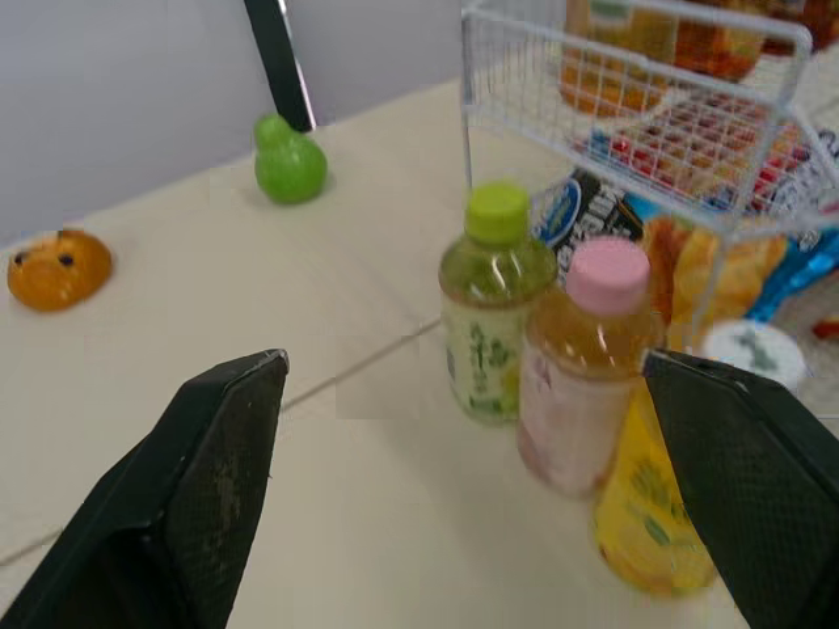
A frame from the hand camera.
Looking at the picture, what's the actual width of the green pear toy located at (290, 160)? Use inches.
Something like 2.8in.
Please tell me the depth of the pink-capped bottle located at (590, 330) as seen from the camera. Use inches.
Roughly 8.3in from the viewpoint.
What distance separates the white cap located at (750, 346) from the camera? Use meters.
Depth: 0.167m.
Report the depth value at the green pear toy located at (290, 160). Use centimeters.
Looks like 50.8cm.
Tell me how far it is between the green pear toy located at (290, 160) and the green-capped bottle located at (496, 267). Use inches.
Straight line: 13.1in.
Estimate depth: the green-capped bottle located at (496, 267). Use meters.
Roughly 0.251m from the viewpoint.
